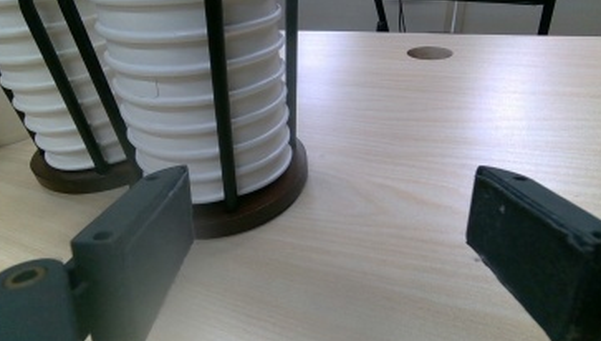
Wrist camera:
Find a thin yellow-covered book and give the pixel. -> I can't spot any thin yellow-covered book.
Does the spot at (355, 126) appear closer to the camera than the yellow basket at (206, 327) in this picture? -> This photo doesn't show any yellow basket.
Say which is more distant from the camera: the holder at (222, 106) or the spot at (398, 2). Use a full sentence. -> Between the holder at (222, 106) and the spot at (398, 2), the object deeper in the scene is the spot at (398, 2).
